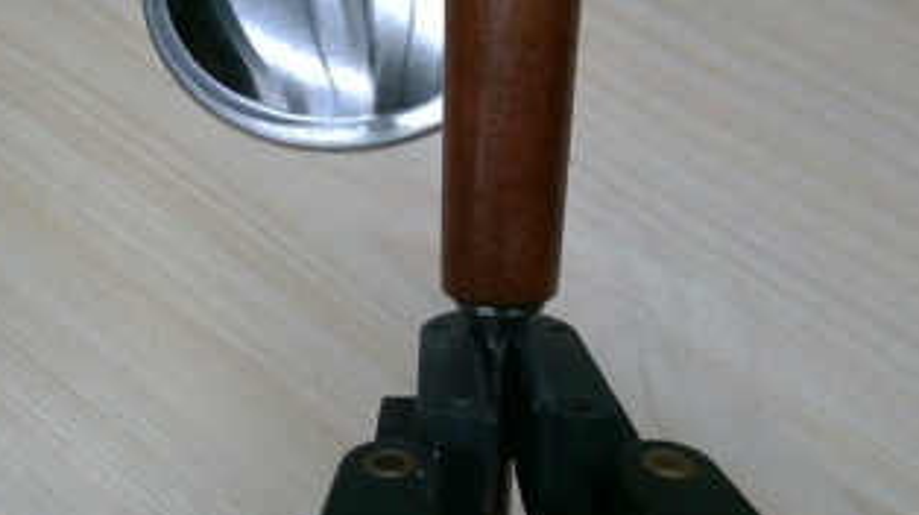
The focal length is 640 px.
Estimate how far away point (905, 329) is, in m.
0.192
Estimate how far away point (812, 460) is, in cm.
18.4
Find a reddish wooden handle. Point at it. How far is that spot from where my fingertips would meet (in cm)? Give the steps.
Where the fingertips would meet: at (488, 361), depth: about 11.2 cm
Reddish wooden handle: at (513, 10), depth: about 7.5 cm
Ahead = object depth - fingertip depth = 7.5 - 11.2 = -3.7 cm
Right of the fingertips: about 0.0 cm
Down from the fingertips: about -4.4 cm
Distance = sqrt(ahead^2 + right^2 + down^2) = sqrt((-3.7)^2 + 0.0^2 + (-4.4)^2) = 5.7 cm
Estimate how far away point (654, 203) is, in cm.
20.3
